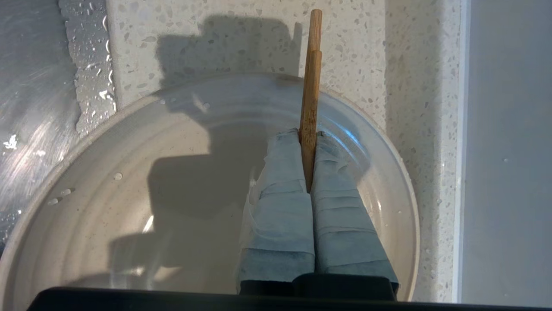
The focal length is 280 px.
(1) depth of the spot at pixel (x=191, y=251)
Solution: about 0.15 m
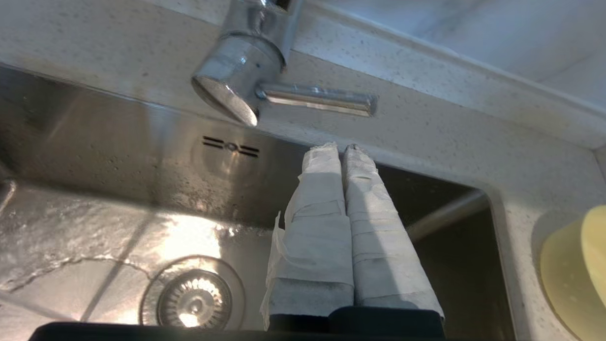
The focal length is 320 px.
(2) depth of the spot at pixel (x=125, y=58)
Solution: about 0.25 m
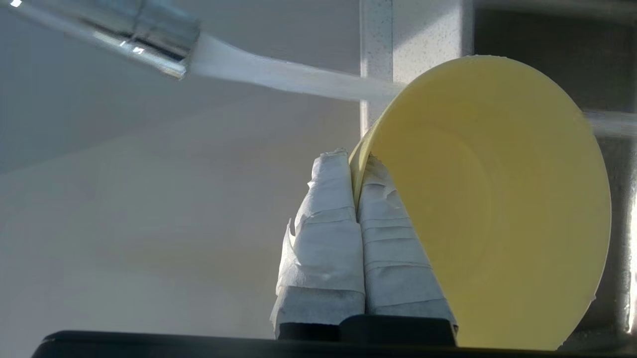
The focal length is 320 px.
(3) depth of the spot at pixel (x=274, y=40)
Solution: about 0.47 m
